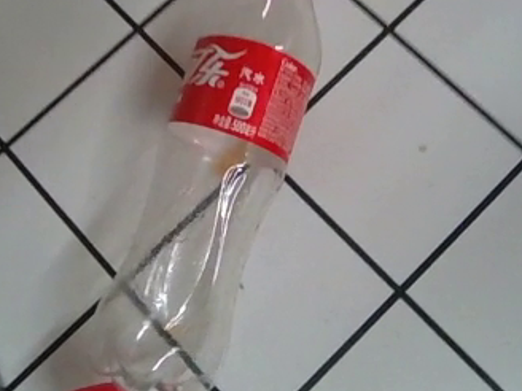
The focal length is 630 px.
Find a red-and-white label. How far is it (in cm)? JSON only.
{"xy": [247, 91], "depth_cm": 28.1}
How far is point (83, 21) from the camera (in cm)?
36.5
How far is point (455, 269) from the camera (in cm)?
31.4
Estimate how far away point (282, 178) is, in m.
0.303
